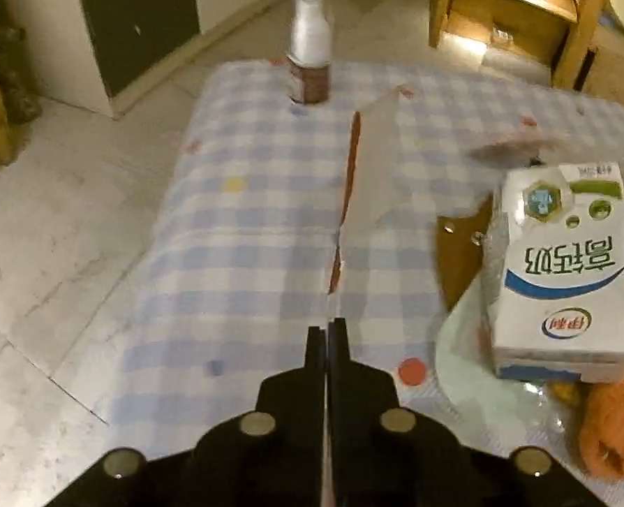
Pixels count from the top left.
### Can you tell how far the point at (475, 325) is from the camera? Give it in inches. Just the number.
8

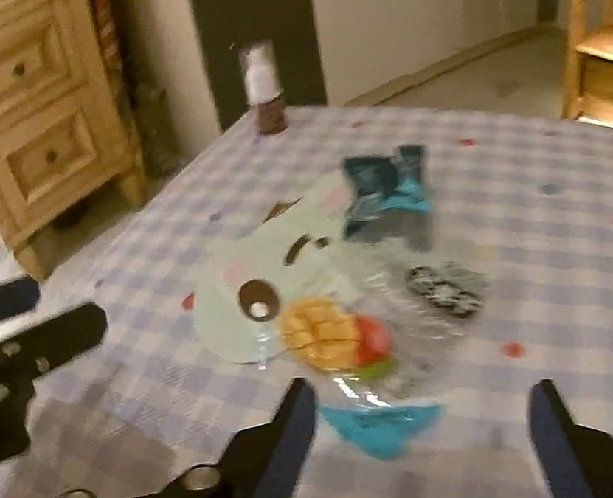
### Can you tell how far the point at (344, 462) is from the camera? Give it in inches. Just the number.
7

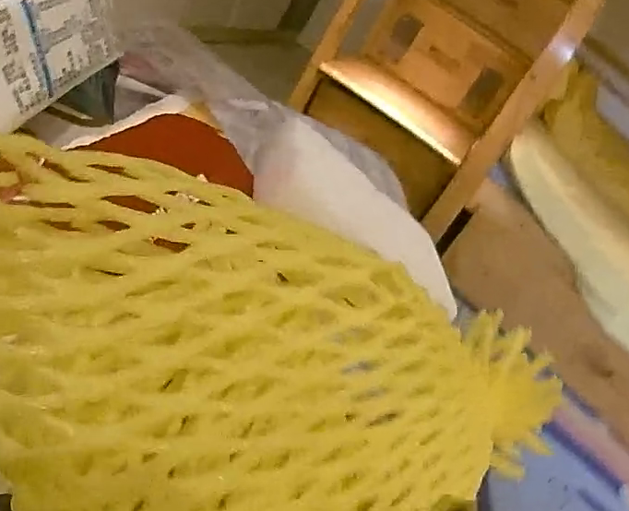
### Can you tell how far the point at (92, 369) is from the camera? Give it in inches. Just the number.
3

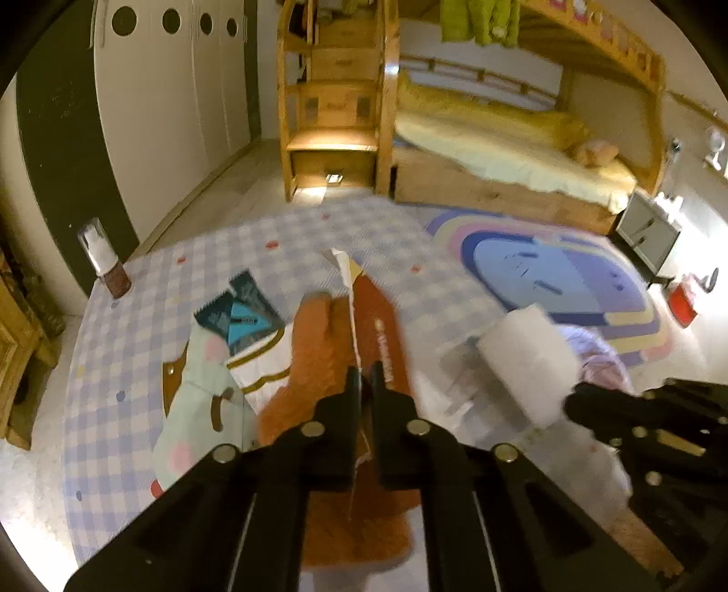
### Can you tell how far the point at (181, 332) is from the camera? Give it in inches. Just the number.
8

